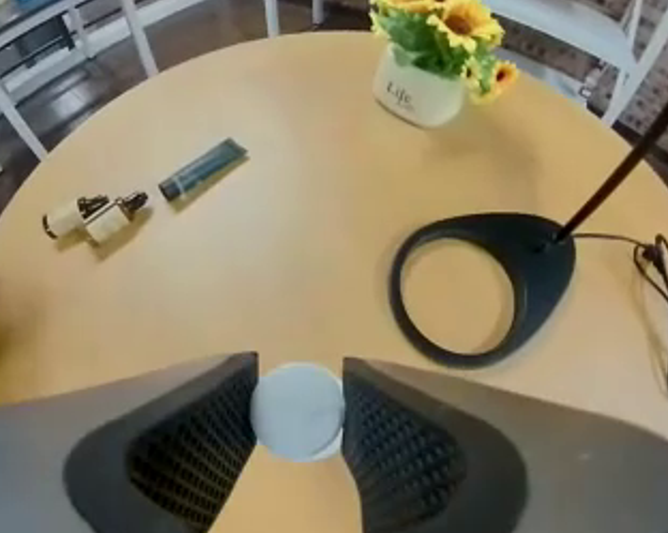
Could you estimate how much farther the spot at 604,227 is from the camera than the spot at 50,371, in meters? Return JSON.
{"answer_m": 0.099}
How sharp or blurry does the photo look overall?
Slightly soft and blurry
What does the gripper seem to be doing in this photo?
Gripping a round white object
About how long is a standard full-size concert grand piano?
A concert grand piano is about 2.7 metres, or 9 feet, long.
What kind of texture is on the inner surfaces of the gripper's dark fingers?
They have a grid-like pattern of small raised or recessed cells.
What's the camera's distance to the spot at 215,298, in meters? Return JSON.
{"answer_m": 0.294}
